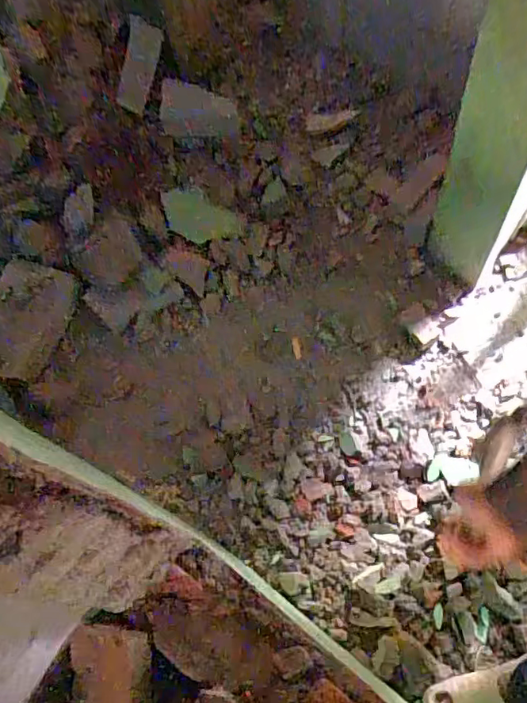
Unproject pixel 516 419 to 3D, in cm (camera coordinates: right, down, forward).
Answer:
(62.0, 17.3, 130.2)

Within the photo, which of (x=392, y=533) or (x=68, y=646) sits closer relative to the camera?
(x=68, y=646)

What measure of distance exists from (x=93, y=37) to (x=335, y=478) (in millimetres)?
1285

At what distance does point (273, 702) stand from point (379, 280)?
108.9 cm

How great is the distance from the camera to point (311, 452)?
1.32 meters

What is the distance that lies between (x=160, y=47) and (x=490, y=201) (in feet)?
2.81

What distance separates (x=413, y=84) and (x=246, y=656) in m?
1.09

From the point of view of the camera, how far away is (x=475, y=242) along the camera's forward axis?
1495 millimetres

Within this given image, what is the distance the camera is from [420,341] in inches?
56.14

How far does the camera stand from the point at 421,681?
98.2cm

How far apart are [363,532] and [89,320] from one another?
89.2cm

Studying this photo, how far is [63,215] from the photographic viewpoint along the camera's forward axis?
153.2cm

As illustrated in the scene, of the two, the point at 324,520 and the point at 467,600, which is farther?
the point at 324,520

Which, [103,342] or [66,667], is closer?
[66,667]

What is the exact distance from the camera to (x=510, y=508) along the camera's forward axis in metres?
1.20

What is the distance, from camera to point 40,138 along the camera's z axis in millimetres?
1565

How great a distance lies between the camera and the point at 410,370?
4.606 ft

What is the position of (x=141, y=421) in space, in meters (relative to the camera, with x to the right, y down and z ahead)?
(-0.293, 0.183, 1.372)

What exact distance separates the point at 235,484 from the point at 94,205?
784mm

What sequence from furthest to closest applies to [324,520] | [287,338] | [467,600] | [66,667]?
1. [287,338]
2. [324,520]
3. [467,600]
4. [66,667]

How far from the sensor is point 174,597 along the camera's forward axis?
0.72m

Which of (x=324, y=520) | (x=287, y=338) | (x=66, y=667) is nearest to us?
(x=66, y=667)

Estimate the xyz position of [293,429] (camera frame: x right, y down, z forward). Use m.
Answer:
(0.079, 0.204, 1.354)
